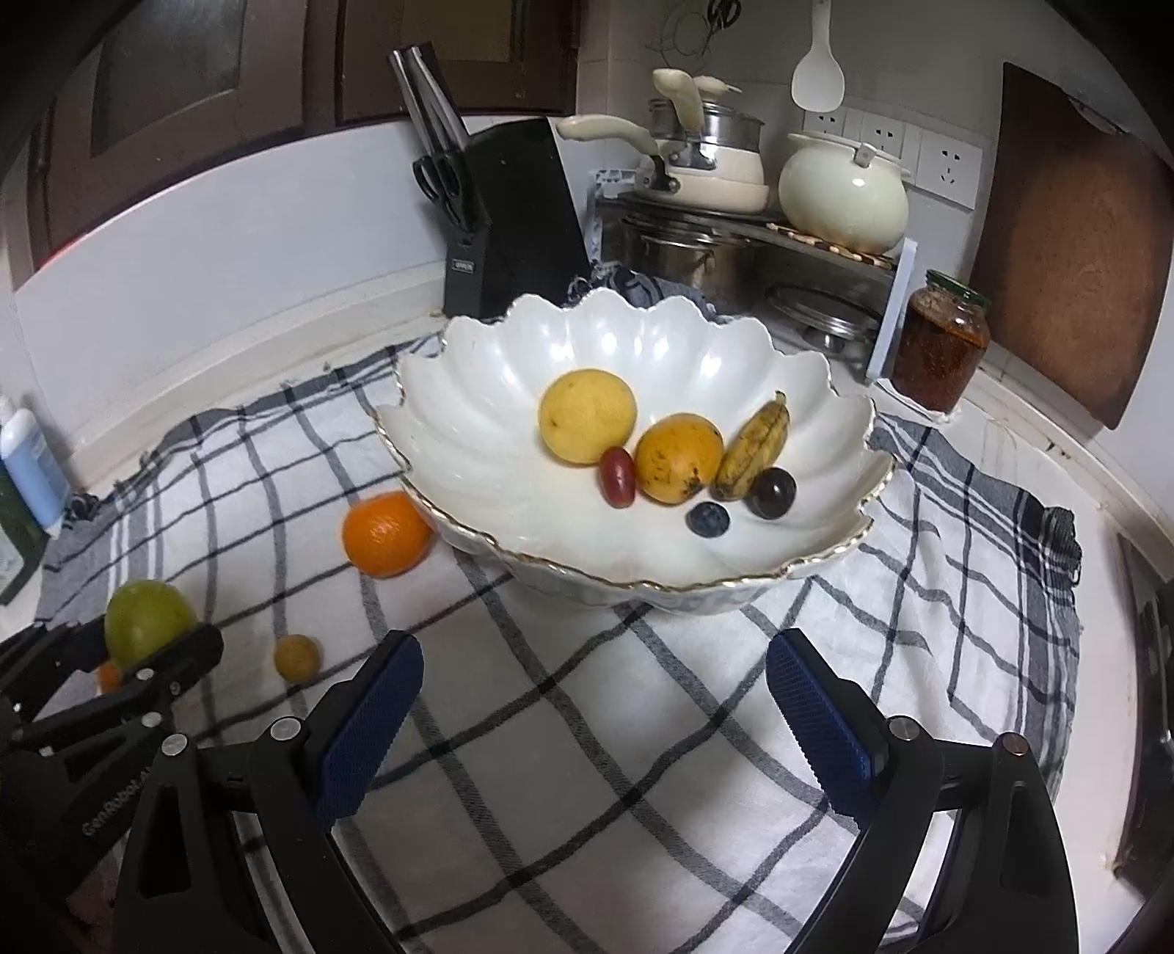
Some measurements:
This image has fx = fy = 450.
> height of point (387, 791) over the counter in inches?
0.0 in
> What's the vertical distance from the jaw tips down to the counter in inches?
2.6 in
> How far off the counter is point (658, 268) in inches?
1.9 in
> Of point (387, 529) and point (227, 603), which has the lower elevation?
Point (227, 603)
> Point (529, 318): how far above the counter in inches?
2.3 in
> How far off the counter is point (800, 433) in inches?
1.1 in
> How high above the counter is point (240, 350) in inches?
1.7 in
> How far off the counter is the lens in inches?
7.2 in
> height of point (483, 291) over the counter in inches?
1.7 in
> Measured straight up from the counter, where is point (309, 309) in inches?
2.0 in
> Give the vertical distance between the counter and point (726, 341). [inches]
1.9 in
